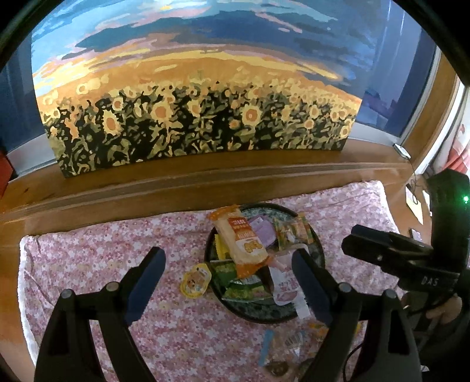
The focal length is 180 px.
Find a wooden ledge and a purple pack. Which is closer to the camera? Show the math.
Wooden ledge: at (205, 173), depth ≈ 22.3 cm
Purple pack: at (262, 227), depth ≈ 24.8 cm
Depths: 22.3 < 24.8
Closer: wooden ledge
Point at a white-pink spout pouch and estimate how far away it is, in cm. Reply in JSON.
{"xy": [285, 283], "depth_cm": 19.2}
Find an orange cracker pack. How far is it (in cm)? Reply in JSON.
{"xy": [242, 242], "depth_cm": 19.8}
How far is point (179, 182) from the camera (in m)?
0.21
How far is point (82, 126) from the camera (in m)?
0.15
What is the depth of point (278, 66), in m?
0.17
